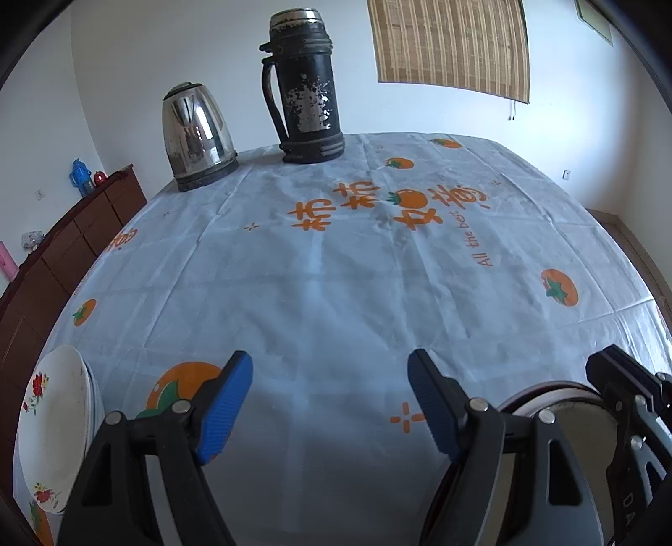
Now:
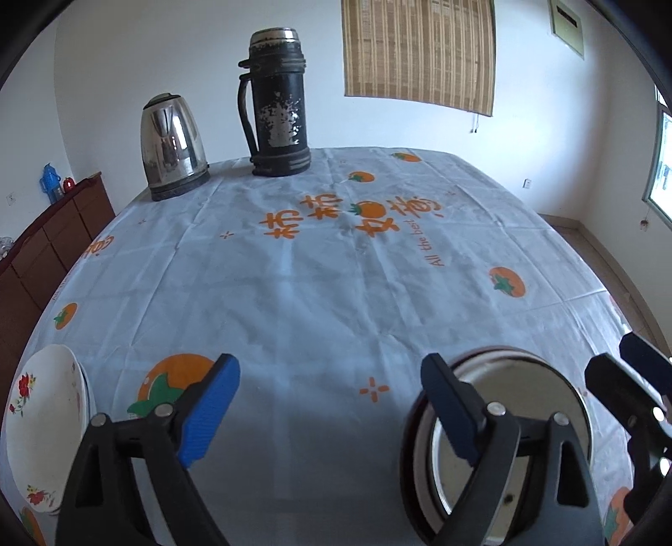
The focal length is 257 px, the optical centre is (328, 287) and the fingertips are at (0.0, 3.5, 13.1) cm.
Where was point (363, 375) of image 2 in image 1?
[396, 399]
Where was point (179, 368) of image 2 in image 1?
[190, 377]
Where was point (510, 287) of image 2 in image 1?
[563, 294]
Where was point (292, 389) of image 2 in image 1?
[311, 410]
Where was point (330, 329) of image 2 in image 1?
[360, 339]
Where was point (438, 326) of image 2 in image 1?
[485, 340]
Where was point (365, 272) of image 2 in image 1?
[405, 271]
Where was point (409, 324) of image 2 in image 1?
[453, 336]
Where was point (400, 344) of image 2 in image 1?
[441, 361]
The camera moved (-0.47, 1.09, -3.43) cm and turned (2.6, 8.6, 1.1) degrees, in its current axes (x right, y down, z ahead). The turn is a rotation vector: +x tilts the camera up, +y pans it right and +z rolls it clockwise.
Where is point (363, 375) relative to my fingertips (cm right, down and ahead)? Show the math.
Match in image 1: (396, 399)
Lens distortion: too large to triangulate
Depth by eye ≈ 18.7 cm
Right of the camera ≈ 2.7 cm
Down from the camera ≈ 6.7 cm
From the fingertips = (right, down, depth) - fingertips = (2.7, 6.7, 18.7) - (0.0, 3.5, 13.1) = (2.7, 3.2, 5.6) cm
Would the fingertips close on that exact spot? no
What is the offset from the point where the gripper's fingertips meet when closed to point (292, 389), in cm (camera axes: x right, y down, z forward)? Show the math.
Match in image 1: (311, 410)
Lens distortion: too large to triangulate
Depth by eye ≈ 18.0 cm
Right of the camera ≈ -2.7 cm
Down from the camera ≈ 7.6 cm
From the fingertips = (right, down, depth) - fingertips = (-2.7, 7.6, 18.0) - (0.0, 3.5, 13.1) = (-2.7, 4.1, 4.9) cm
Would the fingertips close on that exact spot? no
